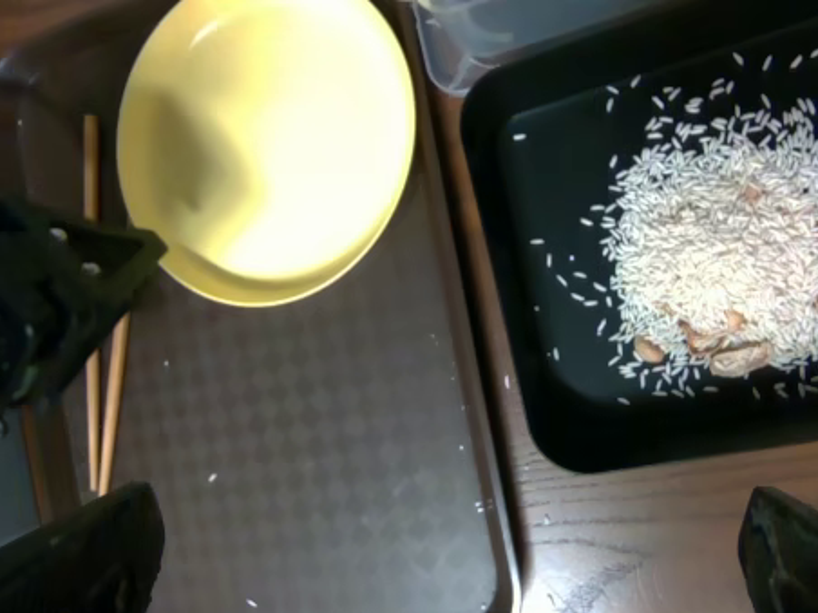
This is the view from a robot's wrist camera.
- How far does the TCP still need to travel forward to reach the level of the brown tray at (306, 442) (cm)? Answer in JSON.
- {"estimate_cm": 20.7}
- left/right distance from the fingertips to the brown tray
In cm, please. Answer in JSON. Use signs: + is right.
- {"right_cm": -8.0}
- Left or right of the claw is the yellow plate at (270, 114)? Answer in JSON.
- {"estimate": "left"}
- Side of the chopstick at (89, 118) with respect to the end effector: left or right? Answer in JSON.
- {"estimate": "left"}
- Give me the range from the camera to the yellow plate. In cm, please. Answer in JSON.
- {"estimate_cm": 33.6}
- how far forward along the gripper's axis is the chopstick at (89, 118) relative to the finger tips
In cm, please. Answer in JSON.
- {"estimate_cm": 31.6}
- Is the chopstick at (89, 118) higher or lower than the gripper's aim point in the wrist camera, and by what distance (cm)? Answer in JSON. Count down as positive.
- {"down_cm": -3.6}
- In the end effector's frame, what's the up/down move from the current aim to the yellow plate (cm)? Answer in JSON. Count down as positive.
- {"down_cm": -4.1}
